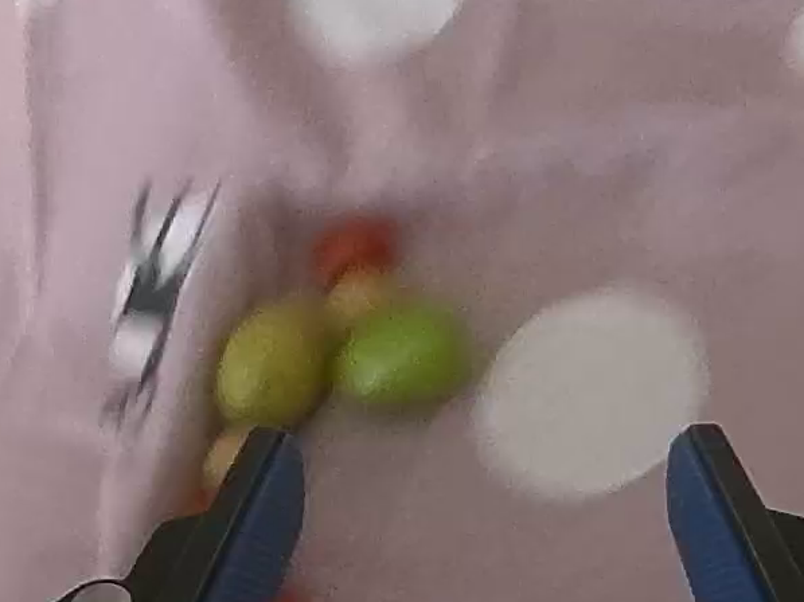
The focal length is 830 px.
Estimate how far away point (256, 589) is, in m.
0.09
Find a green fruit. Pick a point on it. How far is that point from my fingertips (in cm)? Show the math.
Where the fingertips would meet: at (498, 456), depth ~ 12.9 cm
Green fruit: at (410, 352), depth ~ 24.4 cm
Forward = object depth - fingertip depth = 24.4 - 12.9 = 11.5 cm
Right of the fingertips ~ -2.5 cm
Down from the fingertips ~ 0.0 cm
Total distance = sqrt(forward**2 + right**2 + down**2) = sqrt(11.5**2 + (-2.5)**2 + 0.0**2) = 11.8 cm
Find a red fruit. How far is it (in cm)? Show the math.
Position in the image: (358, 243)
Opposite edges: (312, 262), (397, 235)
Span in pixels = sqrt((397 - 312)**2 + (262 - 235)**2) = 89 px
Physical span ~ 3.2 cm
Distance = focal length * physical span / span in pixels = 830 * 3.2 / 89 = 29.8 cm
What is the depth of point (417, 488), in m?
0.24
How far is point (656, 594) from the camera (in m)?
0.20
